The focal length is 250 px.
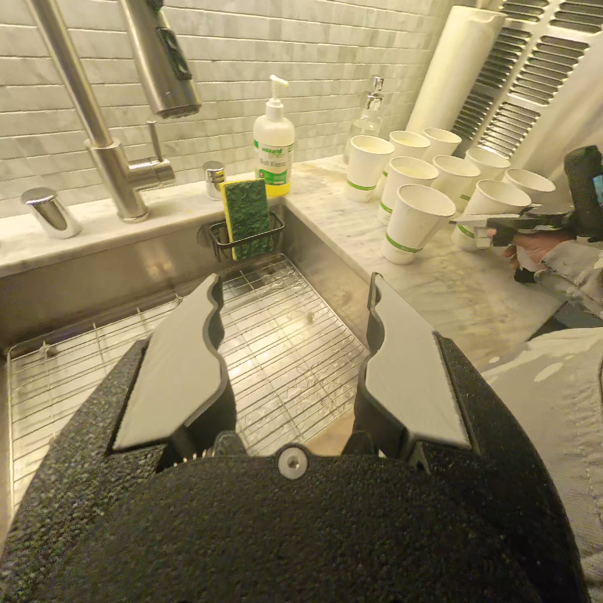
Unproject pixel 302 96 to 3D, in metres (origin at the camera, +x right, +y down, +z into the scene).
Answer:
(0.002, -0.450, 0.555)

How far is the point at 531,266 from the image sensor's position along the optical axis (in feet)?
1.381

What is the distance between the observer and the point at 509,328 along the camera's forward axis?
0.394m

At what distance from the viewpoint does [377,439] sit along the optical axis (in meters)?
0.072

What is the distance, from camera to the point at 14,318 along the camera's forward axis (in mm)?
417

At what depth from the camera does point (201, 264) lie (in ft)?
1.849

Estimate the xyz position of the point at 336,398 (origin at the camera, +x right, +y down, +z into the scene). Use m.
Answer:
(0.065, 0.179, 0.468)

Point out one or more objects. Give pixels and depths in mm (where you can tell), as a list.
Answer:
- green sponge [249,218]: 518 mm
- wire rack [293,352]
- steel sink [98,277]: 451 mm

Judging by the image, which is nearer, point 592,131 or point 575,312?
point 592,131

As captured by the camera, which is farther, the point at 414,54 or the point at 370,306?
the point at 414,54

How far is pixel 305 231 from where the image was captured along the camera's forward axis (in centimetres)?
54.9

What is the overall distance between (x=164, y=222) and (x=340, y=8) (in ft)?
1.726

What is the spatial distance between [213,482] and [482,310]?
47.7 centimetres

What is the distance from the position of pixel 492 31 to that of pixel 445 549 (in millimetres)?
862

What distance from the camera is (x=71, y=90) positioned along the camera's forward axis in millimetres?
311

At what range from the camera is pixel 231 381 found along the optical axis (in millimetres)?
468

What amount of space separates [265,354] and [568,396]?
16.92 inches

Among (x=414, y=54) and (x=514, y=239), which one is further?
(x=414, y=54)
